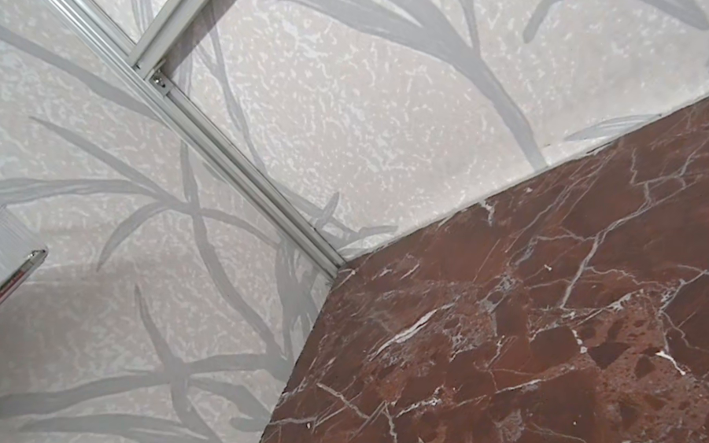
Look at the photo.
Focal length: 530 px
Which one's further back, pixel column 20, row 356 or pixel column 110, row 271?
Options: pixel column 20, row 356 | pixel column 110, row 271
Answer:
pixel column 110, row 271
Pixel column 459, row 20 from pixel column 41, row 149, distance?
Options: 840 millimeters | 315 millimeters | 514 millimeters
Answer:
514 millimeters
distance from camera to pixel column 90, row 359?
Options: 641 millimeters | 1249 millimeters
Answer:
641 millimeters
Judging from the image, how far is pixel column 20, row 356 from pixel column 92, row 425?
Options: 104 millimeters | 161 millimeters
Answer:
104 millimeters
If I drew a straight line from pixel column 90, row 359 to pixel column 524, row 87, how long would it be?
Options: 206 millimeters | 587 millimeters | 122 millimeters | 348 millimeters
Answer:
587 millimeters
Let me know whether pixel column 41, row 149 is farther from the camera than 1100 millimeters.
Options: Yes | No
Answer:
No
What's the camera depth reading for pixel column 92, row 425?
Options: 617 millimeters | 1097 millimeters
Answer:
617 millimeters
